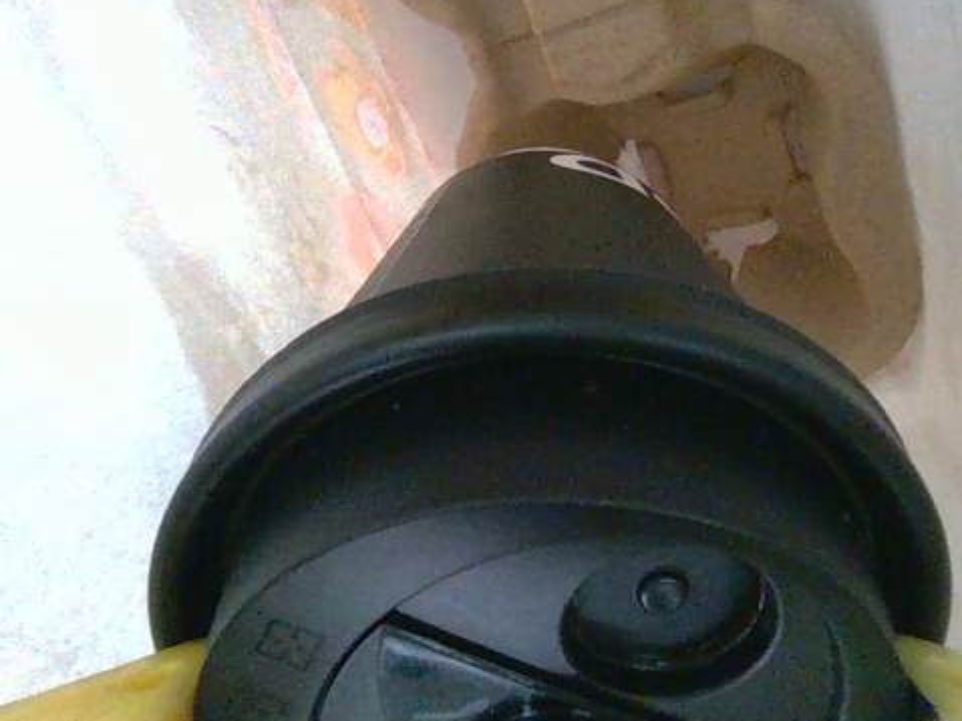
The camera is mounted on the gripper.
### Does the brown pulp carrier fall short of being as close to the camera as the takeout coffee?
yes

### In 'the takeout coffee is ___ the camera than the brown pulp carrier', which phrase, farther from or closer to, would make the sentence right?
closer to

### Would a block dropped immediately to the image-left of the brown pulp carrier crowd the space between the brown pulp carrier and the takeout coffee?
yes

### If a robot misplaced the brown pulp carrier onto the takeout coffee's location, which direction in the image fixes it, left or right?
right

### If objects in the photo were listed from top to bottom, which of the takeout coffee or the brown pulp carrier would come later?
the takeout coffee

